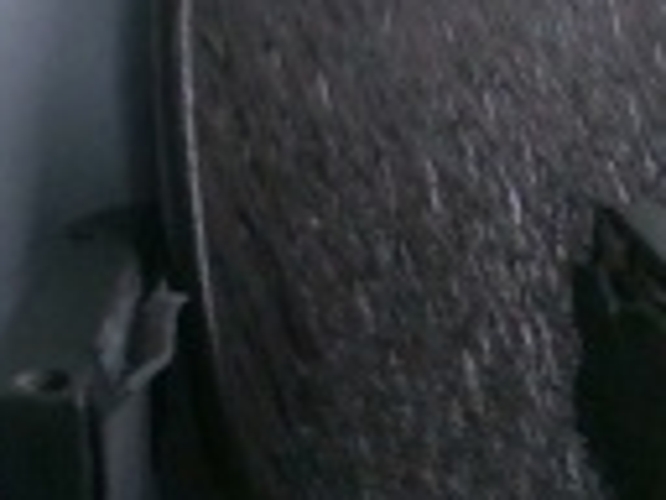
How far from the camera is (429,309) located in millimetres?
133

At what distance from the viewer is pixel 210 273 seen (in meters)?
0.09

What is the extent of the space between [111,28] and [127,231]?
0.080ft

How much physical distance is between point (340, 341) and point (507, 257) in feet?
0.17

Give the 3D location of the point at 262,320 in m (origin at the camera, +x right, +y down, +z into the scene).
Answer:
(-0.006, 0.006, 0.099)

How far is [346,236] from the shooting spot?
115 mm

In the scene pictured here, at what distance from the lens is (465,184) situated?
148 mm

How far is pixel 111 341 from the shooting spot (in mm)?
77

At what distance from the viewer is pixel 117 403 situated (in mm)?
73

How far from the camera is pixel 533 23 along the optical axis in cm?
17.1

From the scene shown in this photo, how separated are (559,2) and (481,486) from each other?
7.9 cm

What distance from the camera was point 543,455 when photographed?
15.7 centimetres

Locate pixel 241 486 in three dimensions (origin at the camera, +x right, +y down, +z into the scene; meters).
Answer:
(-0.008, 0.020, 0.096)

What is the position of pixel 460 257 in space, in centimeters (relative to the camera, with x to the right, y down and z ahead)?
(1.6, 0.1, 14.3)

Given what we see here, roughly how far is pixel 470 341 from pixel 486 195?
0.02 metres

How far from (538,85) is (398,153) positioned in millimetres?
48

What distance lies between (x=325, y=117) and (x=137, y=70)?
19 mm

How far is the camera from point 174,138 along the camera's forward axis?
0.09 meters
